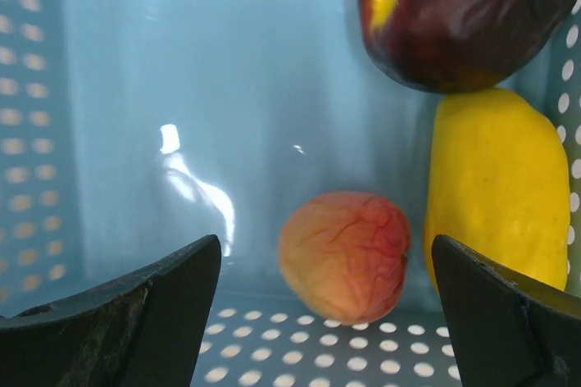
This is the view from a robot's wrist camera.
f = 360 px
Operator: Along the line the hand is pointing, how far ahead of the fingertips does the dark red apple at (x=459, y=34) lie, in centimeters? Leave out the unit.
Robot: 4.7
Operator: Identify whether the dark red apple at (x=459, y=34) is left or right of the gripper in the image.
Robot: right
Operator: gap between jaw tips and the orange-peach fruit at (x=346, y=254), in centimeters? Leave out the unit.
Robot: 1.1
